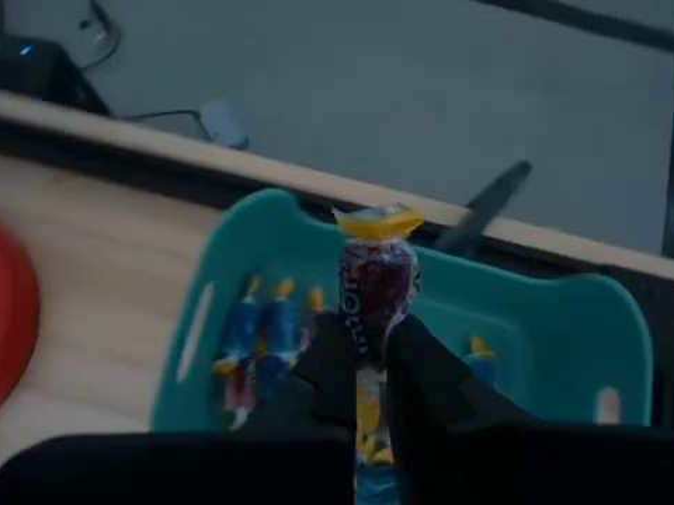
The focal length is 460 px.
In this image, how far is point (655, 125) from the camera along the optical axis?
1.190m

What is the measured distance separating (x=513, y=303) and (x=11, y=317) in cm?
27.8

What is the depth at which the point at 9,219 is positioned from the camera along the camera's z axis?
27.2cm

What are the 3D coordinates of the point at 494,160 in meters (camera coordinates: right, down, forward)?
(0.381, -0.223, 1.124)

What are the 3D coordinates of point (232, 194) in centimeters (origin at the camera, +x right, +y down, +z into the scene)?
(-6.4, -3.5, 27.6)

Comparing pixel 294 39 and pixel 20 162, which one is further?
pixel 294 39

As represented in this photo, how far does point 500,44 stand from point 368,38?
34.5cm

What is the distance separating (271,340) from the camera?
0.247 metres

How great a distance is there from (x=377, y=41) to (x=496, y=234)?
1.031 m

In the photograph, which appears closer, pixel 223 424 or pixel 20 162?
pixel 223 424

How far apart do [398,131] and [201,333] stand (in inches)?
38.76

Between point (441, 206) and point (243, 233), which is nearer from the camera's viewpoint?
point (243, 233)

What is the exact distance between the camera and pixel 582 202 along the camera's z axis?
112.2 centimetres

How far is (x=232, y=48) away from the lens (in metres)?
1.131

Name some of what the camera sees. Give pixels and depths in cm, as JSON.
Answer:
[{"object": "dark red candy", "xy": [375, 282], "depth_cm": 9.5}, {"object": "teal bin", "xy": [565, 316], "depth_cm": 24.2}]

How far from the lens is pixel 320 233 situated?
0.242 meters

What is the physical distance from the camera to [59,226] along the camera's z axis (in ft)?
0.898

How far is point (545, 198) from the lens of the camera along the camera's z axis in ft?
3.654
